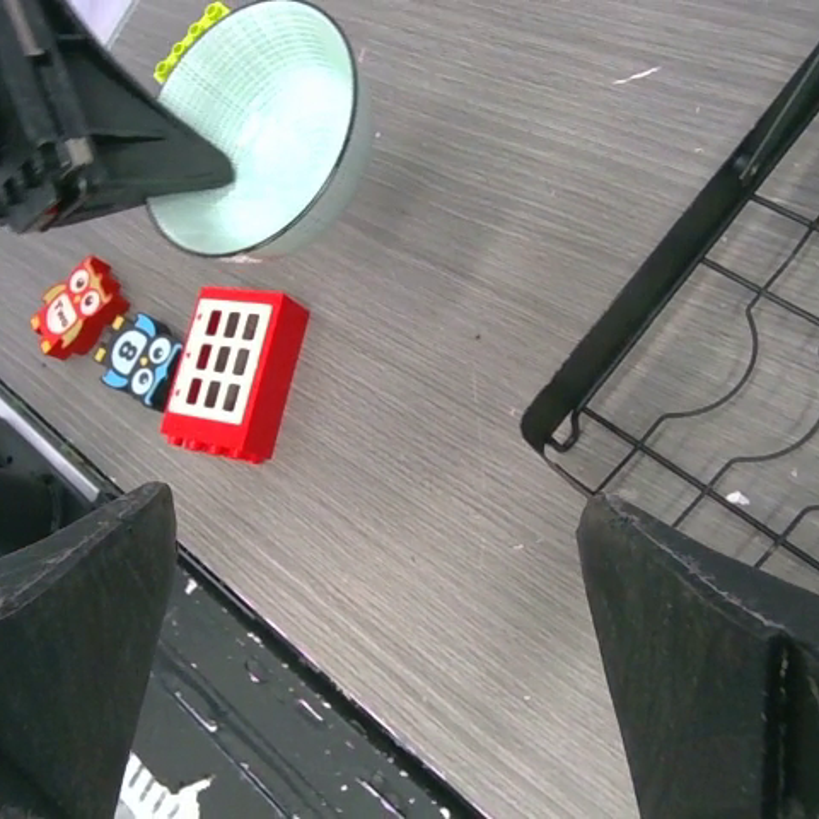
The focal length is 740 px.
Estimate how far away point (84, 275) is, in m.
0.527
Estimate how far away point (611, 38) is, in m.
0.422
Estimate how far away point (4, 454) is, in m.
0.533
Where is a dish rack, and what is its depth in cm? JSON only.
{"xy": [807, 393], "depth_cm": 33.3}
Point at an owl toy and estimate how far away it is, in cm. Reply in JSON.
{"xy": [84, 302], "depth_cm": 52.1}
